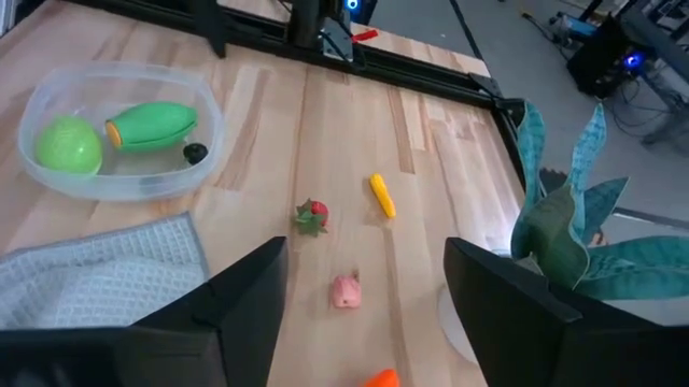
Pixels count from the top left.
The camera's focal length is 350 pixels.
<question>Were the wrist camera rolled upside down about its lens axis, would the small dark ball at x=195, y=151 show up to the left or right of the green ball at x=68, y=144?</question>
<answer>left</answer>
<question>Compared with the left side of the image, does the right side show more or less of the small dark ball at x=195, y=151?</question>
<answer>less</answer>
